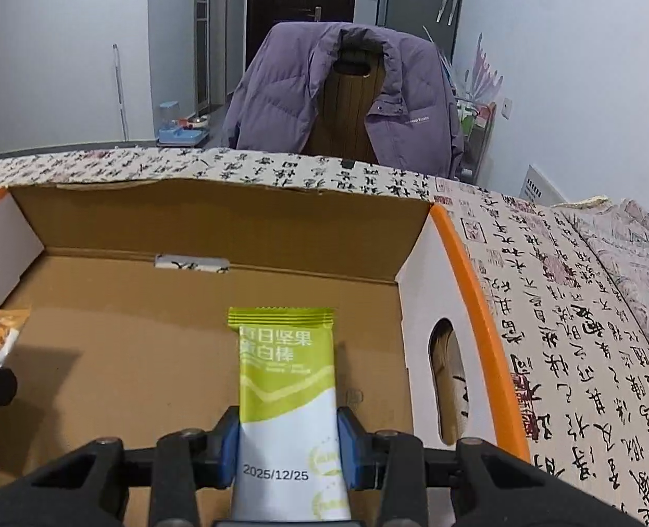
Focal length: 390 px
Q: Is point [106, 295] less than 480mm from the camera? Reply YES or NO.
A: YES
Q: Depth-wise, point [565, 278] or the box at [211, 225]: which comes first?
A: box at [211, 225]
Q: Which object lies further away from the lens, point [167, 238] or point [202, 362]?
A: point [167, 238]
